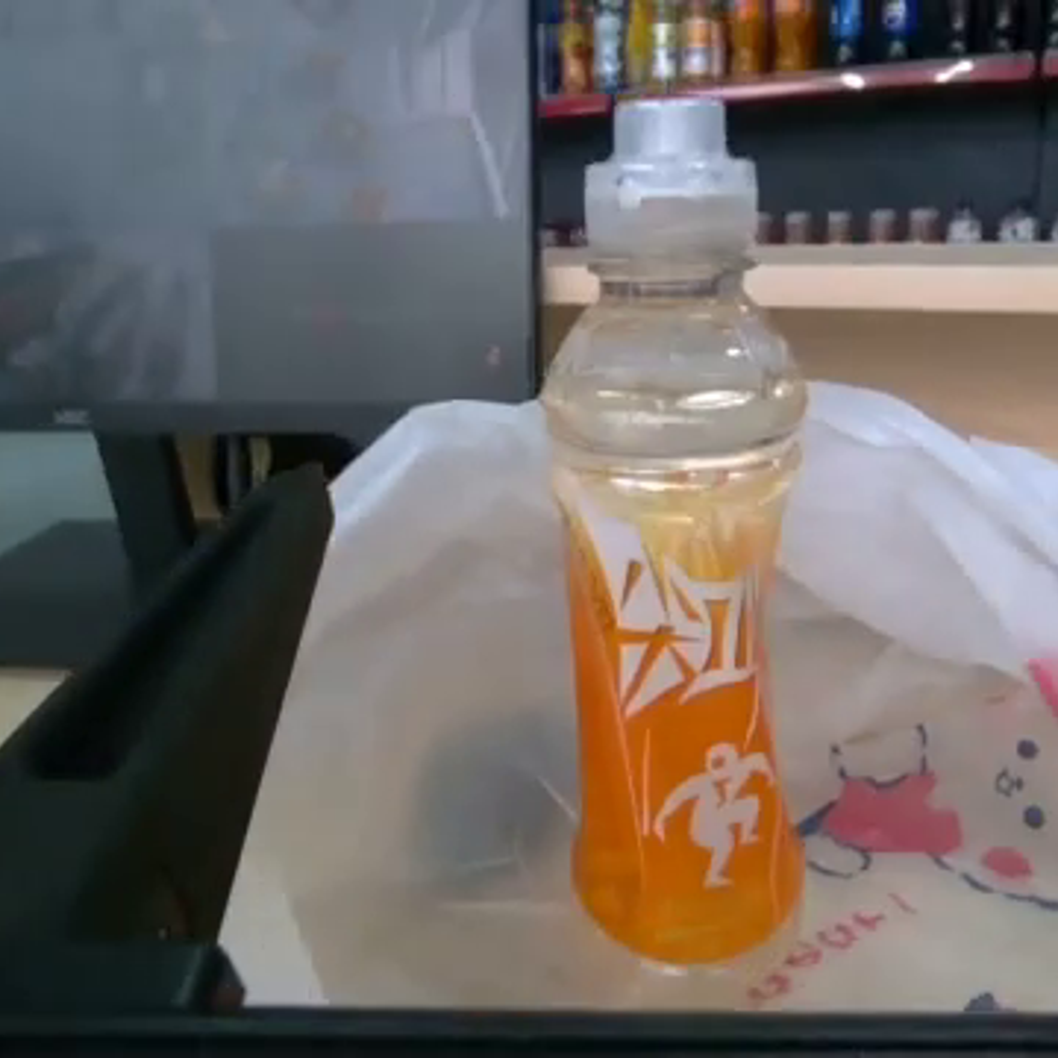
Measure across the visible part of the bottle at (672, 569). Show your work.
Physical size ≈ 21.8 cm
Edges: (670, 962), (676, 98)
Apparent size = √((676 - 670)² + (962 - 98)²) = 864 px
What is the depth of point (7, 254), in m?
0.50
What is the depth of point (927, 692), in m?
0.35
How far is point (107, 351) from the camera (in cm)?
49.7
